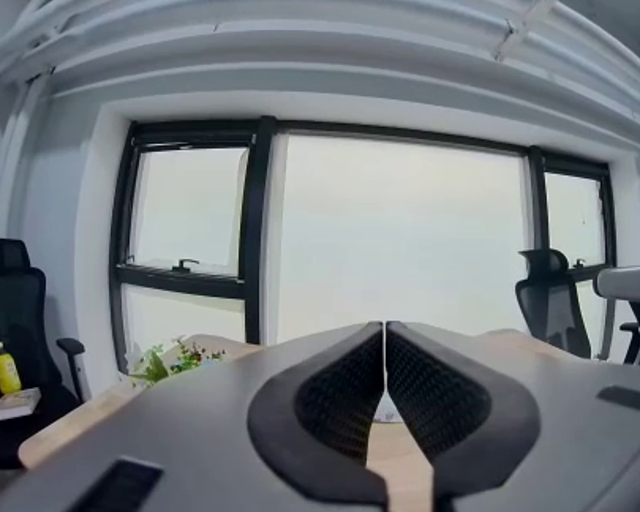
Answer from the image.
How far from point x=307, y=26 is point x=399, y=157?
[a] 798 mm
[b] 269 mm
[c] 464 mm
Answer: [a] 798 mm
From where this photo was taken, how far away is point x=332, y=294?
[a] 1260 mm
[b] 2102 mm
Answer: [a] 1260 mm
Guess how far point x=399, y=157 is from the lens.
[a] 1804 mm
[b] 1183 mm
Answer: [b] 1183 mm
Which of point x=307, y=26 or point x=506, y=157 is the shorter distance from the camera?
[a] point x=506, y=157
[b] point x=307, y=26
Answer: [b] point x=307, y=26
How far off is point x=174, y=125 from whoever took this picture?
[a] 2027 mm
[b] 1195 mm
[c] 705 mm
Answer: [b] 1195 mm
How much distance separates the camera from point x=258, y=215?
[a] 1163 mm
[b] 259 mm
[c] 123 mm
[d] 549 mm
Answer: [a] 1163 mm
